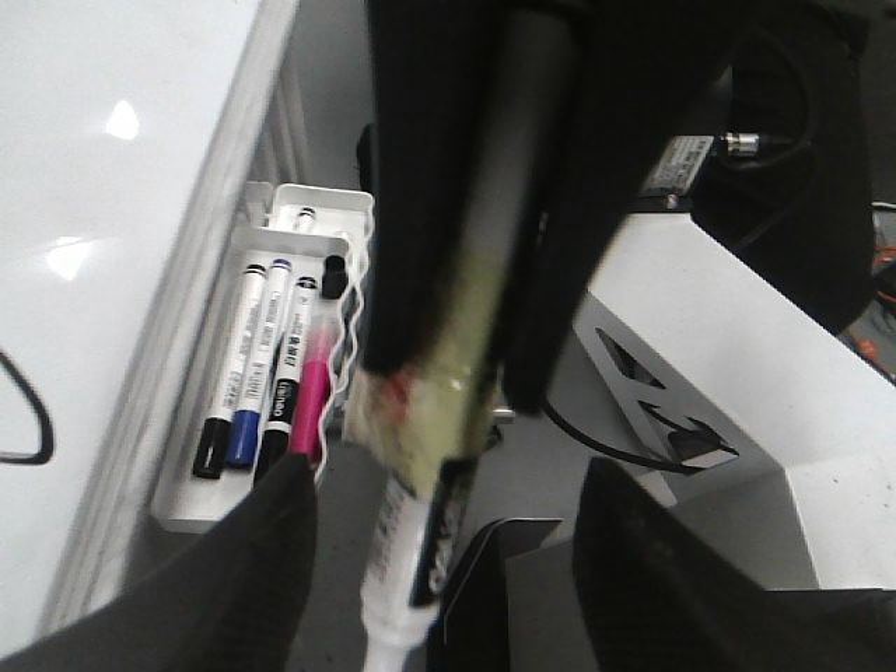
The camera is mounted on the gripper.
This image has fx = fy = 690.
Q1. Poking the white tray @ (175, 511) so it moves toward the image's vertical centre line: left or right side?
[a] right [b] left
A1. b

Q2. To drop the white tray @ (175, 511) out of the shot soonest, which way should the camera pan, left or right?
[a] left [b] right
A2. b

